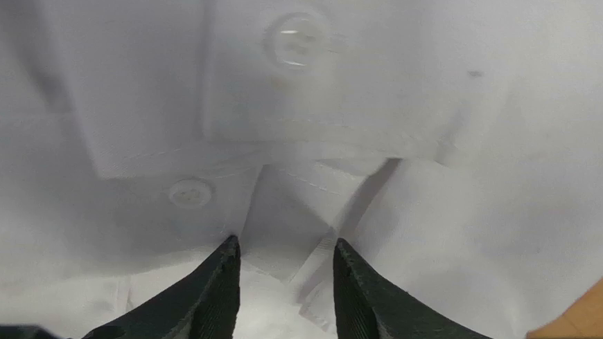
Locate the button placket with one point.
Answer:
[294, 40]

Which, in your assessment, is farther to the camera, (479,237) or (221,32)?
(479,237)

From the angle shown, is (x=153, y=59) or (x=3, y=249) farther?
(x=3, y=249)

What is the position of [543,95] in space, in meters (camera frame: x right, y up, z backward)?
(0.069, 0.021, -0.132)

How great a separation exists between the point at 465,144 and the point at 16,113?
0.123 meters

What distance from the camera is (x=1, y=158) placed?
0.114 m

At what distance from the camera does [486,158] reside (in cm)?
14.5

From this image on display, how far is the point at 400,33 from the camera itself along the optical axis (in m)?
0.111

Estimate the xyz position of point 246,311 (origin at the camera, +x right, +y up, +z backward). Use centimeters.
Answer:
(-2.2, -5.7, -17.8)

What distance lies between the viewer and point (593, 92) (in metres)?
0.134

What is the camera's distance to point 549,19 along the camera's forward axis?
11.6cm

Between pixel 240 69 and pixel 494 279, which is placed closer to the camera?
pixel 240 69

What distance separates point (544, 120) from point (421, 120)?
0.040m

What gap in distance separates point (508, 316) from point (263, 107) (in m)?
0.178

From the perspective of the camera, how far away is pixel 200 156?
125 mm

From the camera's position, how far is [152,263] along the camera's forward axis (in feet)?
0.498

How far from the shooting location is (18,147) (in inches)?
4.45
